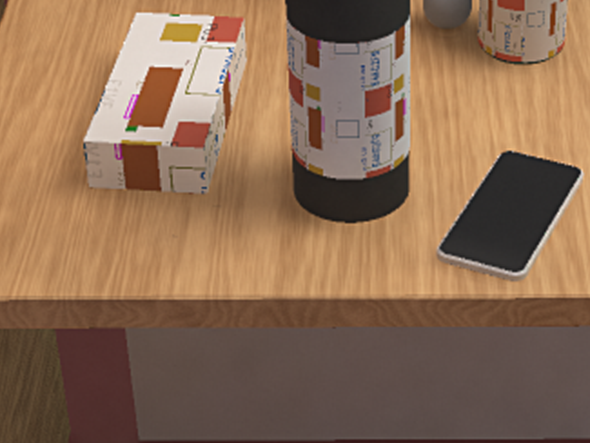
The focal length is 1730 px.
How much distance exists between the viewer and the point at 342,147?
4.062 feet

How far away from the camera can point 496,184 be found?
4.254 ft

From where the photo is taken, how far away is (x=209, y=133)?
1309 millimetres

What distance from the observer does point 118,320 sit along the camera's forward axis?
48.59 inches

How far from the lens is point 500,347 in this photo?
90.75 inches

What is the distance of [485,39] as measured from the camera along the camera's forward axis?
1445 mm

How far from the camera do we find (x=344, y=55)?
1.190m
